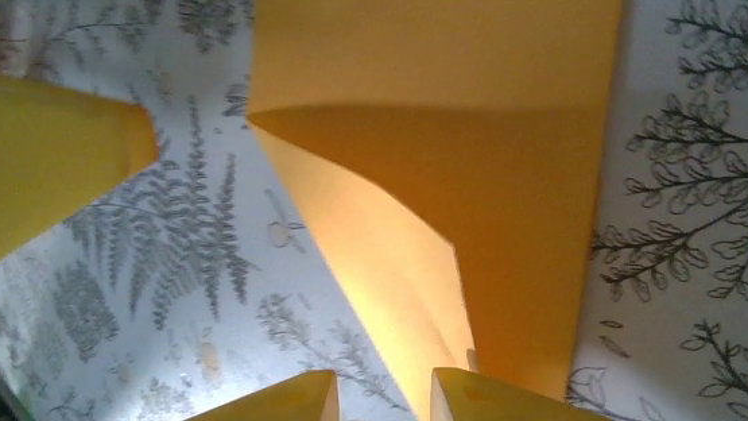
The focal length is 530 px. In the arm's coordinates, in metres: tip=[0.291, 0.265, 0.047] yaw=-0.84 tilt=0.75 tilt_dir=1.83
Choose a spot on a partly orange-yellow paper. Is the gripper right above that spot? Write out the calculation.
Partly orange-yellow paper: at (438, 8)
Going straight down, the gripper lands at: (475, 338)
Gap right in the image ≈ -0.008 m
Gap up in the image ≈ 0.072 m
Image right, in the arm's axes = (cos(yaw), sin(yaw)) = (cos(-0.84), sin(-0.84)) = (0.667, -0.745)
Image up, in the arm's axes = (-sin(yaw), cos(yaw)) = (0.745, 0.667)
Move = gap right · image right + gap up · image up = -0.008 · (0.667, -0.745) + 0.072 · (0.745, 0.667) = (0.048, 0.054) m
Goal = tip + move = (0.291, 0.265) + (0.048, 0.054) = (0.339, 0.319) m
Distance to move = √(0.048² + 0.054²) = 0.072 m
Lined up (within 0.02 m)? 0.072 ≥ 0.02, so no
